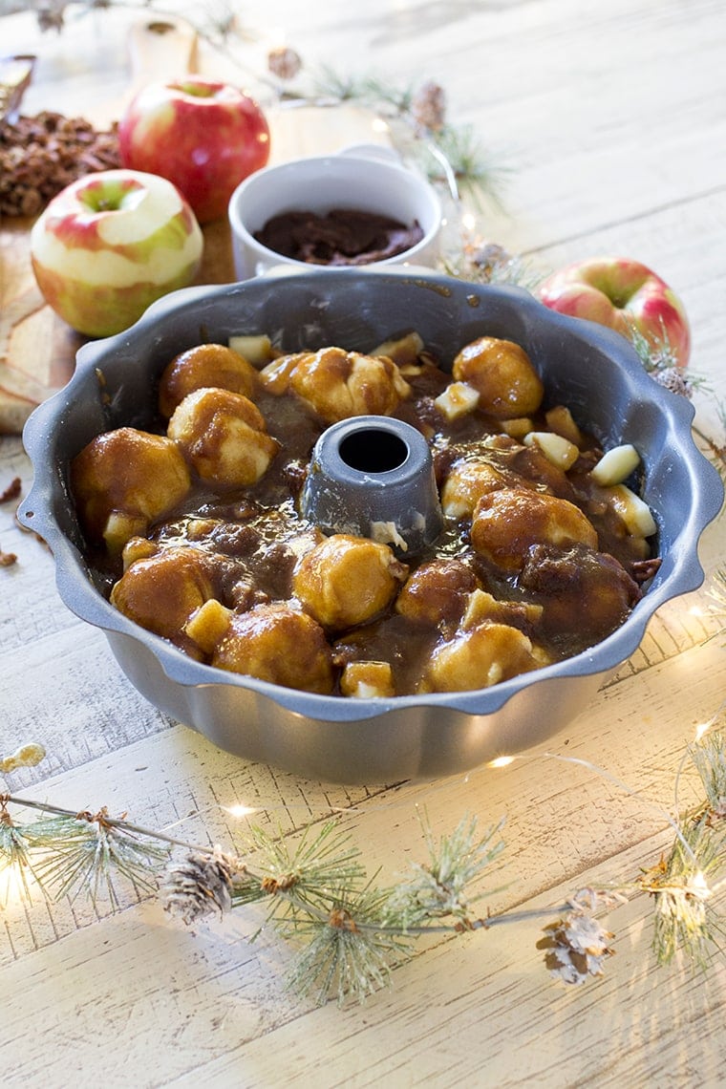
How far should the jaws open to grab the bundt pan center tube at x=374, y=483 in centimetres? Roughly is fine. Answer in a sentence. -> My estimate is 6 cm.
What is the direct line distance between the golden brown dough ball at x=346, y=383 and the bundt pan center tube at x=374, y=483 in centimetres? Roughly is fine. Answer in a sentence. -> It comes to 7 cm.
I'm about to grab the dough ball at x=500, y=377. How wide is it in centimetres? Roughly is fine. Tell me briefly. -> roughly 4 cm
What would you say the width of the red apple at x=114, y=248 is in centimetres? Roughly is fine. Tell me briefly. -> Looks like 8 cm.
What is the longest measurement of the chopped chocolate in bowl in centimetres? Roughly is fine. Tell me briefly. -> 8 cm, roughly.
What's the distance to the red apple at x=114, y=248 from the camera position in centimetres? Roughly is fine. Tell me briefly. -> Roughly 79 cm.
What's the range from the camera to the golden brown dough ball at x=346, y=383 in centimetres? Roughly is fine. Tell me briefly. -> 70 cm or so.
